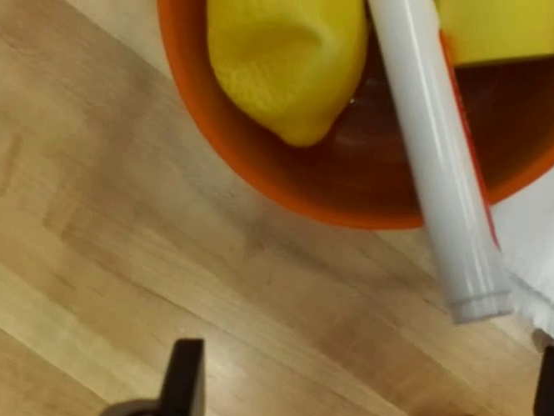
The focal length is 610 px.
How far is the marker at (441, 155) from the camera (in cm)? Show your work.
Physical size ≈ 1.6 cm
Opposite edges: (410, 164), (471, 147)
Apparent size = √((471 − 410)² + (164 − 147)²) = 63 px
Distance = focal length × physical size ÷ apparent size = 610 × 1.6 ÷ 63 = 15.5 cm
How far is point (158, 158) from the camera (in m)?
0.234
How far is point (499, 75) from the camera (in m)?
0.195
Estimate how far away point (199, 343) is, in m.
0.152
